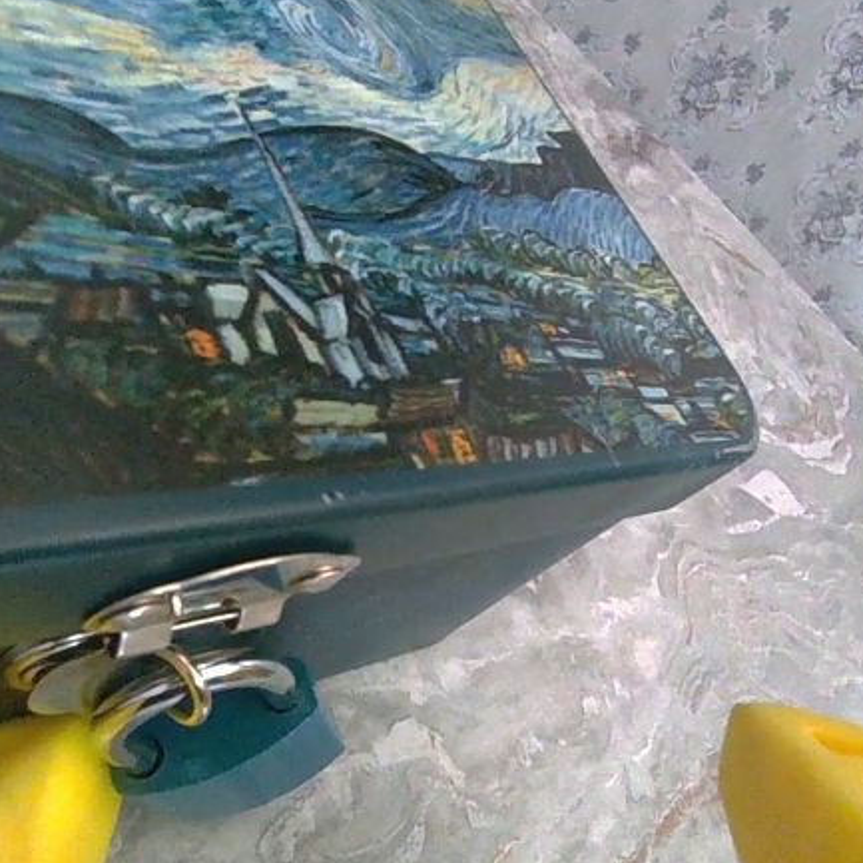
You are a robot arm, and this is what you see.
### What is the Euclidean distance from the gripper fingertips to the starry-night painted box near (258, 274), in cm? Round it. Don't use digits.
Six centimetres

